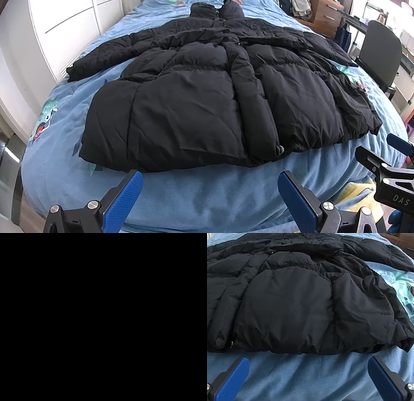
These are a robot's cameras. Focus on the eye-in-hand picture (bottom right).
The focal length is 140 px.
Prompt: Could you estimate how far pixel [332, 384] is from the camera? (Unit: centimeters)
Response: It's 20.1 cm away.

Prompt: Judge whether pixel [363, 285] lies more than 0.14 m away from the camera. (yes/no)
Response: Yes

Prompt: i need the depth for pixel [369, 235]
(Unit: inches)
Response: The depth is 32.8 in.

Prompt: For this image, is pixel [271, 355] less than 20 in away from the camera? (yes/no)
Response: Yes

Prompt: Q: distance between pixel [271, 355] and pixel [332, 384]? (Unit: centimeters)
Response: Roughly 10.7 cm.

